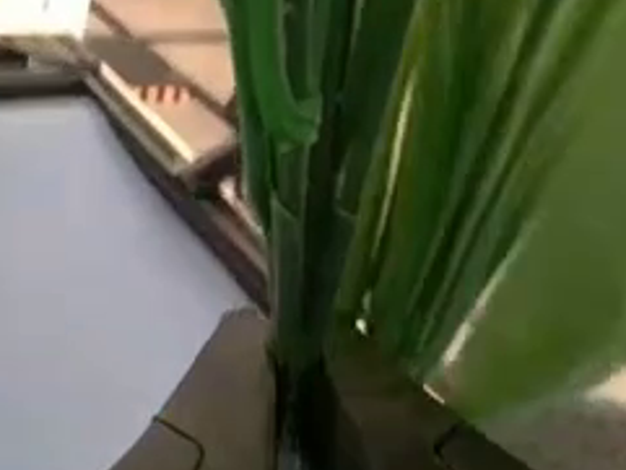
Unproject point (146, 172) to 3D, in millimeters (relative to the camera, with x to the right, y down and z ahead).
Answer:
(-96, -36, 473)

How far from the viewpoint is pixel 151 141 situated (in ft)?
1.60

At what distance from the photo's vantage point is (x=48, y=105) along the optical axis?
0.52 m

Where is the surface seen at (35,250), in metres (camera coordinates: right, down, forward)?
(-0.133, 0.007, 0.389)

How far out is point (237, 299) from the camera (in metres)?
0.40

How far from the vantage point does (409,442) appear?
7.2 centimetres

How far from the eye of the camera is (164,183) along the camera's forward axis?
458 mm

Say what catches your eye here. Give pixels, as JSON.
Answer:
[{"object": "green stem", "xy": [279, 128]}]

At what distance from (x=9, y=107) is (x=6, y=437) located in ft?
0.90

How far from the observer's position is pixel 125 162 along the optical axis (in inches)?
19.11

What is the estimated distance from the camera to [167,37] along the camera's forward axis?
3249mm

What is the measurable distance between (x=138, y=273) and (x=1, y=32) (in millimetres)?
276

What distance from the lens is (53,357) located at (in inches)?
13.16
